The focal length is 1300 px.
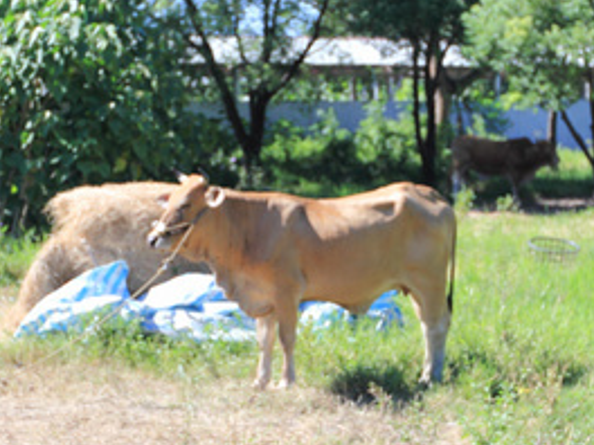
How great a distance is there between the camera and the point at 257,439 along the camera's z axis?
669cm

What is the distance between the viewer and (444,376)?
317 inches

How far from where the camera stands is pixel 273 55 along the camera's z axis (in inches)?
955

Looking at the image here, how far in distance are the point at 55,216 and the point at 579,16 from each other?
11864 mm

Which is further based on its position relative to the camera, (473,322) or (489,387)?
(473,322)

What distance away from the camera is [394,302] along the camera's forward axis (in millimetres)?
9927

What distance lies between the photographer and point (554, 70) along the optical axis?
21.4 metres

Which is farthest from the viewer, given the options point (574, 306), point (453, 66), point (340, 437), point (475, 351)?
point (453, 66)

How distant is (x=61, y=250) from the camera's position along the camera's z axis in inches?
401

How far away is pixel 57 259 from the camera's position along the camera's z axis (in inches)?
401

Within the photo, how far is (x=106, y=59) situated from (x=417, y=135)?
39.6 ft

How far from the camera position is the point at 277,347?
8.73m

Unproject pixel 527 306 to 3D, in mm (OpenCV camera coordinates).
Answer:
(1754, 640, 10085)

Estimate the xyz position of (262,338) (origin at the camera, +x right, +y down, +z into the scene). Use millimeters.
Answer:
(-213, 698, 7902)

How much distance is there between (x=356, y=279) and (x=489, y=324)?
141 cm

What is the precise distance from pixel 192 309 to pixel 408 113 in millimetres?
21018

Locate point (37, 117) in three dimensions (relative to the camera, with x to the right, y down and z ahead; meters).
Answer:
(-2.64, -1.06, 13.09)

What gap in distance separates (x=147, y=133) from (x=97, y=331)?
484 centimetres

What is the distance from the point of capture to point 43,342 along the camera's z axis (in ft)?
28.2

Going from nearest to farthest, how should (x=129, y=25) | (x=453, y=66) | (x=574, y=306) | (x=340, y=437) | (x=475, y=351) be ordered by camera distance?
(x=340, y=437) → (x=475, y=351) → (x=574, y=306) → (x=129, y=25) → (x=453, y=66)

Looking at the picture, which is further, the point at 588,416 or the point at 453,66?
the point at 453,66

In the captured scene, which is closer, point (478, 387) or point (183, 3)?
point (478, 387)

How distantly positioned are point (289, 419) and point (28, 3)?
789cm
